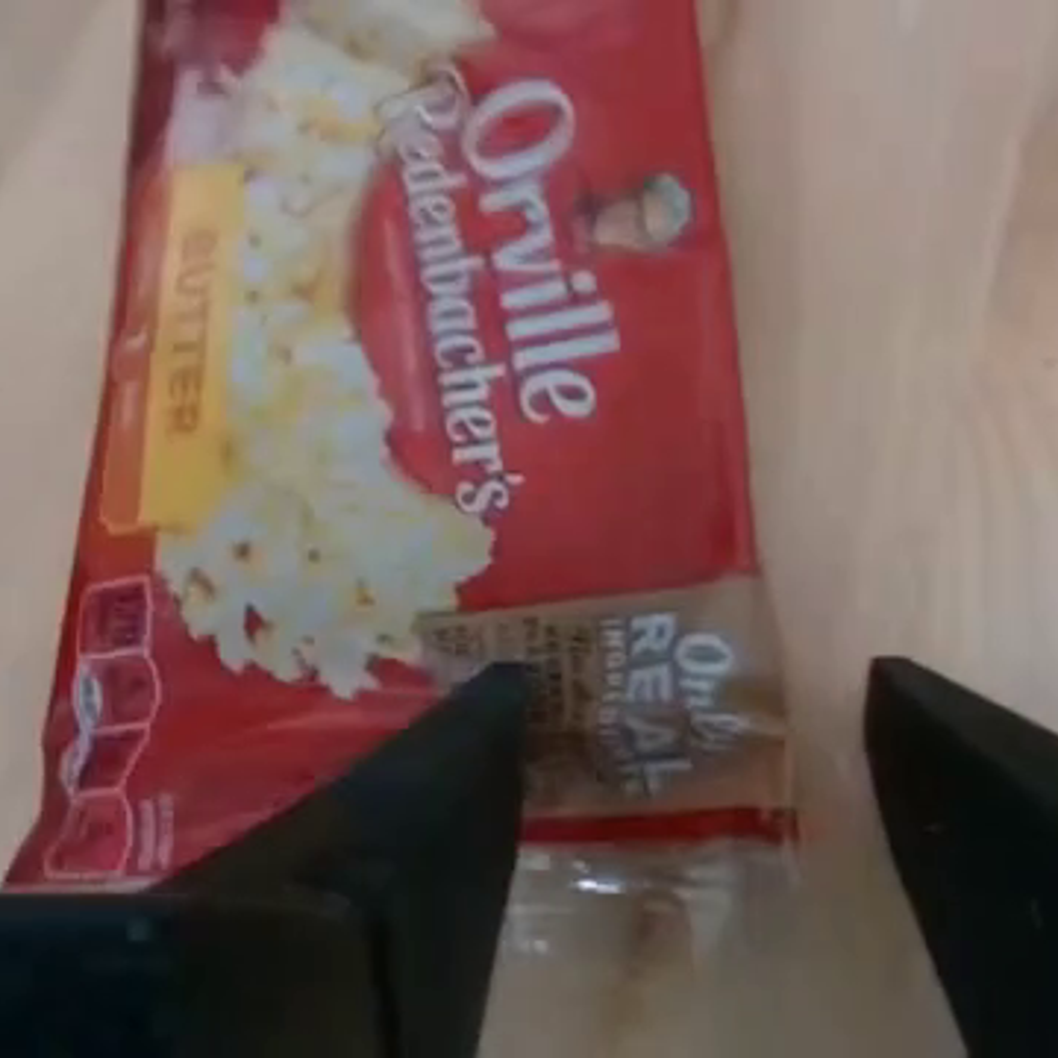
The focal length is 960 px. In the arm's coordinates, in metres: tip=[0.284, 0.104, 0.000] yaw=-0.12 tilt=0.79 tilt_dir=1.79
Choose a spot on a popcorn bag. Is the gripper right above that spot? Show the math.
Popcorn bag: pixel (415, 483)
Spot straight below the gripper: (693, 697)
Error right in the image ≈ -0.035 m
Error up in the image ≈ 0.028 m
Image right, in the arm's axes = (cos(yaw), sin(yaw)) = (cos(-0.12), sin(-0.12)) = (0.993, -0.120)
Image up, in the arm's axes = (-sin(yaw), cos(yaw)) = (0.120, 0.993)
Move = error right × image right + error up × image up = -0.035 × (0.993, -0.120) + 0.028 × (0.120, 0.993) = (-0.031, 0.032) m
New position = tip + move = (0.284, 0.104) + (-0.031, 0.032) = (0.253, 0.136) m
Length of the move = √((-0.031)² + 0.032²) = 0.045 m
Lined up (within 0.02 m)? 0.045 ≥ 0.02, so no
